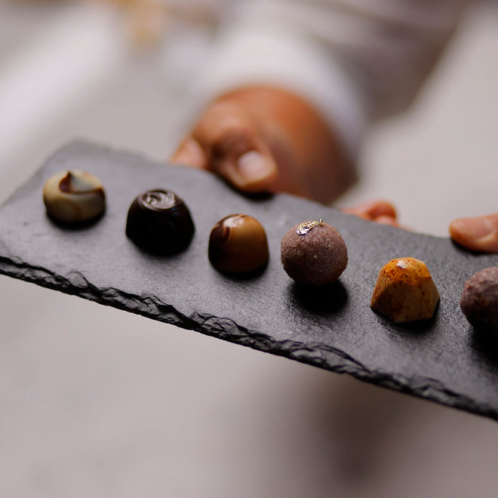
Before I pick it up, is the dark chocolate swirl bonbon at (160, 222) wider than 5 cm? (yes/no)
no

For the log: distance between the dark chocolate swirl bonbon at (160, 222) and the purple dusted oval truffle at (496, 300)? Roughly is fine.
~14 cm

